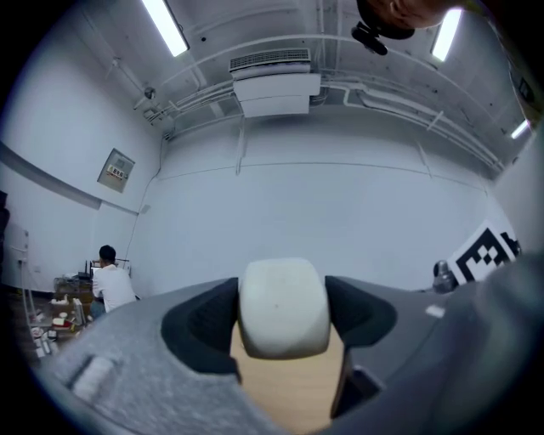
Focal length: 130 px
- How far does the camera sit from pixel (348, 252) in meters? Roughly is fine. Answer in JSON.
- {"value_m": 1.0}
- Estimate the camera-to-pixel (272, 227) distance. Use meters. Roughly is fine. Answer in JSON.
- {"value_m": 1.2}
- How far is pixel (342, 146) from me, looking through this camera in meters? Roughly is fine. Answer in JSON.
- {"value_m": 1.3}
